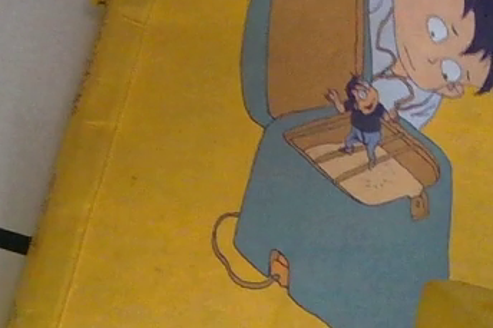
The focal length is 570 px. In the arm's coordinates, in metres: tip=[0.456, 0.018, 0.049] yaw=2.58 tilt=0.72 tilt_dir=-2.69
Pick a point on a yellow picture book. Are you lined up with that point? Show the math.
Yellow picture book: pixel (304, 185)
Where the gripper would land if it went straight down: (142, 282)
Offset right in the image ~ 0.039 m
Offset up in the image ~ 0.020 m
Image right, in the arm's axes = (cos(yaw), sin(yaw)) = (cos(2.58), sin(2.58)) = (-0.846, 0.533)
Image up, in the arm's axes = (-sin(yaw), cos(yaw)) = (-0.533, -0.846)
Move = offset right * image right + offset up * image up = 0.039 * (-0.846, 0.533) + 0.020 * (-0.533, -0.846) = (-0.044, 0.004) m
Goal = tip + move = (0.456, 0.018) + (-0.044, 0.004) = (0.412, 0.022) m
Length of the move = sqrt((-0.044)**2 + 0.004**2) = 0.044 m
Lined up (within 0.02 m)? 0.044 >= 0.02, so no
